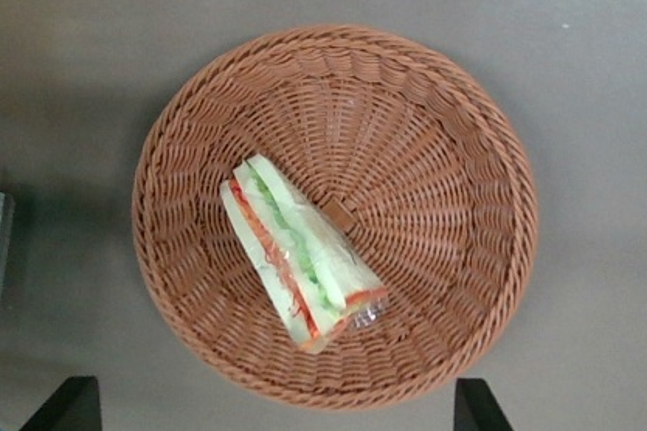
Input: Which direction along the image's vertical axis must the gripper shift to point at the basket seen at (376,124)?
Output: up
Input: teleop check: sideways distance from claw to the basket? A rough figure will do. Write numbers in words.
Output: five centimetres to the right
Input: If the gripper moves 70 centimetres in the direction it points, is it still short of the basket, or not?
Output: no
